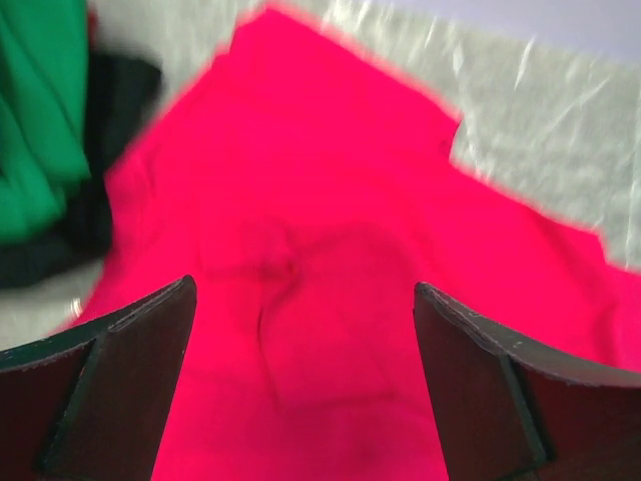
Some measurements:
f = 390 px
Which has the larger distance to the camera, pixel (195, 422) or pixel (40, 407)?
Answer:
pixel (195, 422)
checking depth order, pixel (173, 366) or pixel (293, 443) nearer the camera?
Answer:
pixel (173, 366)
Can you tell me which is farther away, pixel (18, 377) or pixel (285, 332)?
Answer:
pixel (285, 332)
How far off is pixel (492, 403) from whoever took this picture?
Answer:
approximately 8.1 cm
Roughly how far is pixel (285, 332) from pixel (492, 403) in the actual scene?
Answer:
approximately 21.1 cm
